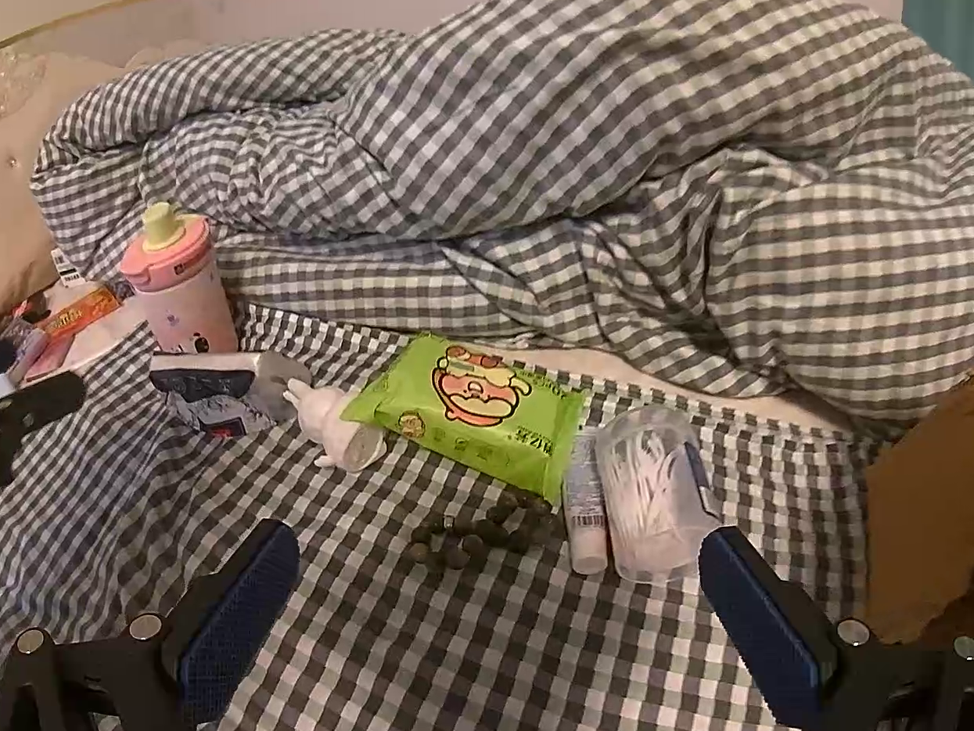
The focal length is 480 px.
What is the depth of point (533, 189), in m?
0.322
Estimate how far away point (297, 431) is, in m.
0.339
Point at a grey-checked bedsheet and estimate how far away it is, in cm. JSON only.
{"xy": [471, 683], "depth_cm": 20.7}
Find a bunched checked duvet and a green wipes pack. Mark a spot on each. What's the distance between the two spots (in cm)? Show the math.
Bunched checked duvet: pixel (619, 174), depth ≈ 30.1 cm
Green wipes pack: pixel (471, 417), depth ≈ 28.6 cm
Gap in the image plane ≈ 19.0 cm
Depth gap = 30.1 - 28.6 = 1.5 cm
Distance = √(gap in the image plane² + depth gap²) = √(19.0² + 1.5²) = 19.1 cm
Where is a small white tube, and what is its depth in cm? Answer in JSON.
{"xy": [586, 511], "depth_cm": 27.2}
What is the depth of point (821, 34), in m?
0.206
